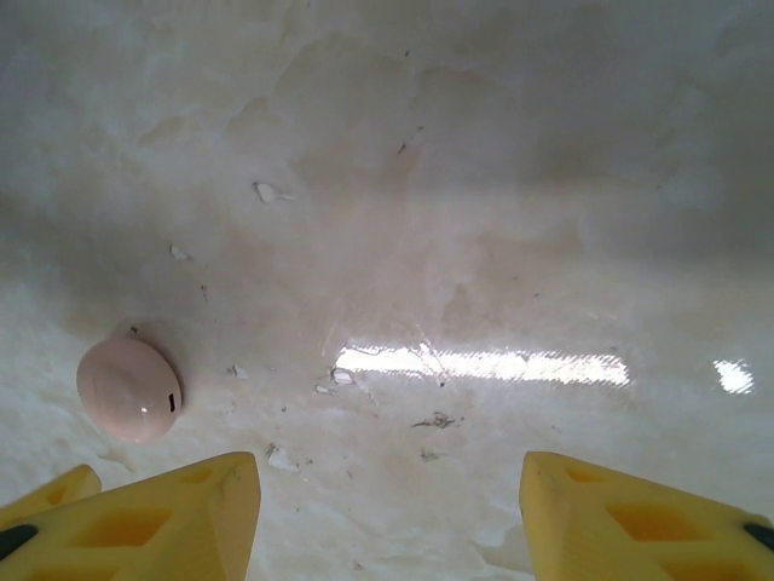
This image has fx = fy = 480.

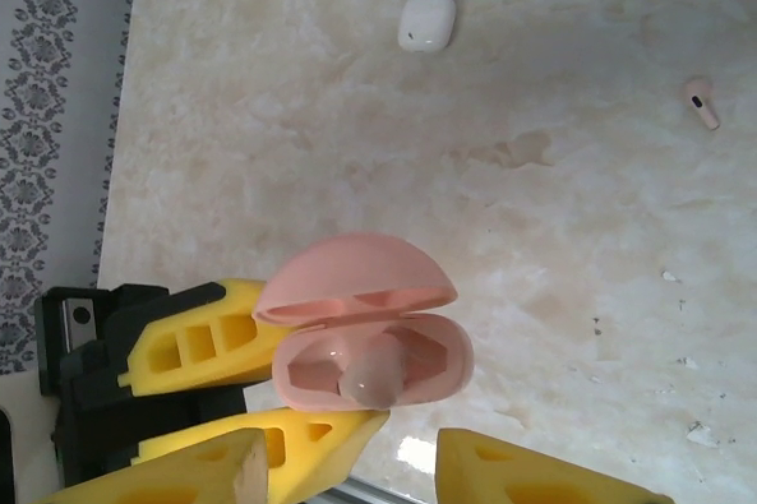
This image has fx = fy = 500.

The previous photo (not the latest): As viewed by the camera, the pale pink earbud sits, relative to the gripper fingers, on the left.
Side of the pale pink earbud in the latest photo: right.
